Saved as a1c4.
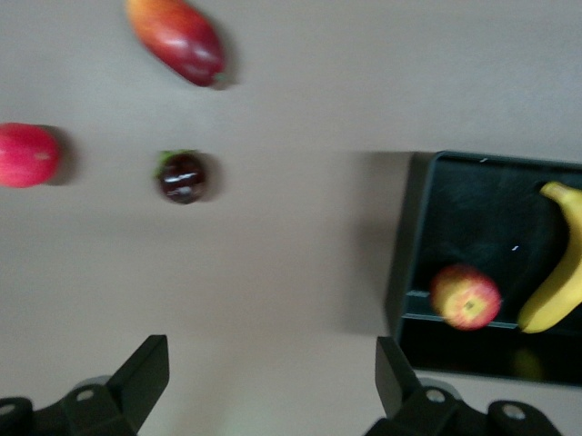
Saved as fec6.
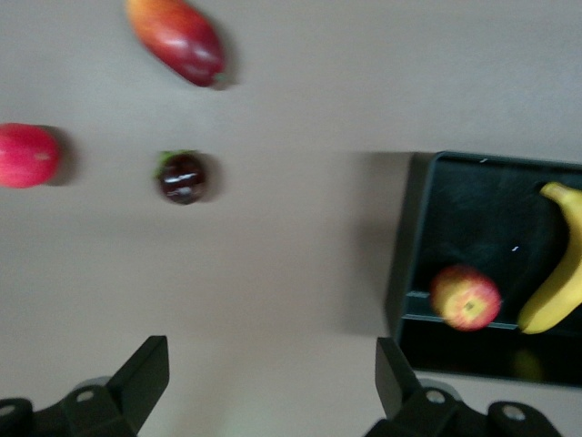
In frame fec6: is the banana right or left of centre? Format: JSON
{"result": "right"}
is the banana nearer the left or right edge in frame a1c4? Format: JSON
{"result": "right"}
